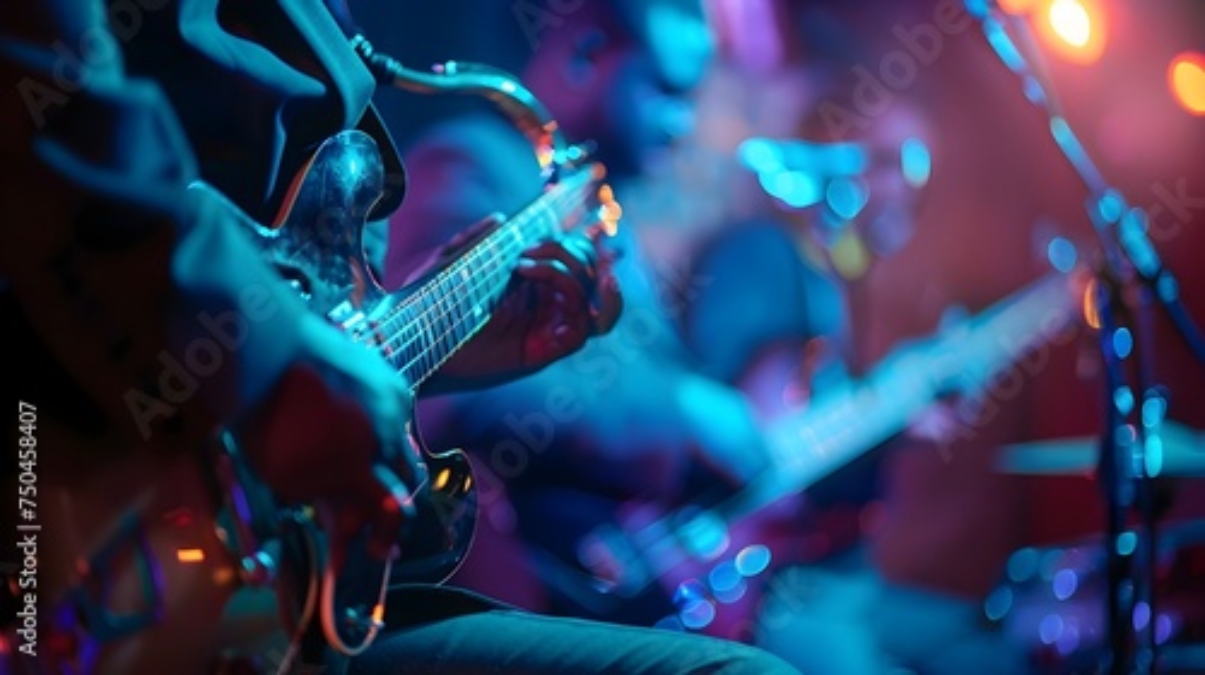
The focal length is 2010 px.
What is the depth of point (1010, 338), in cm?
323.7
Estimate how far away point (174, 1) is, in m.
2.384
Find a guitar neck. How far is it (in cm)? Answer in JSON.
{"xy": [904, 391], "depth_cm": 309.3}
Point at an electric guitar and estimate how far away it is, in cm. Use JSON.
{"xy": [801, 456], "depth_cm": 294.6}
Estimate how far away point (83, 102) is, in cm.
229.3
